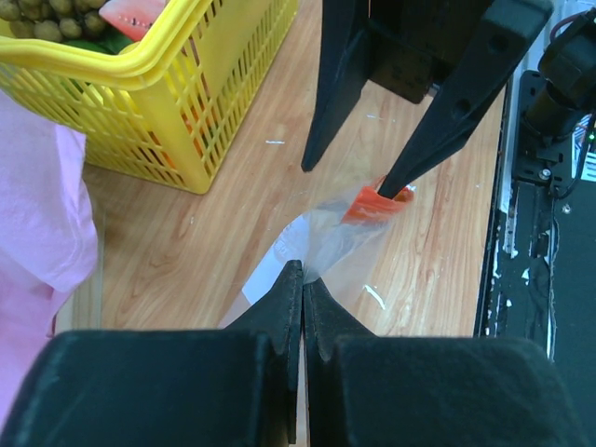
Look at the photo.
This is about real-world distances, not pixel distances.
[INFO] pixel column 575, row 367–pixel column 438, row 50 distance: 14 inches
[INFO] nearer the camera, pixel column 172, row 279 or pixel column 297, row 109: Pixel column 172, row 279
[INFO] more distant of pixel column 471, row 298 / pixel column 438, row 50: Pixel column 471, row 298
[INFO] farther of pixel column 575, row 367 and pixel column 309, row 258: Pixel column 575, row 367
[INFO] estimated depth of pixel column 390, row 305: 16 inches
[INFO] 3D distance between pixel column 471, row 298 and pixel column 297, row 109: 14 inches
[INFO] spatial distance pixel column 309, row 258 to pixel column 390, row 305: 10 inches
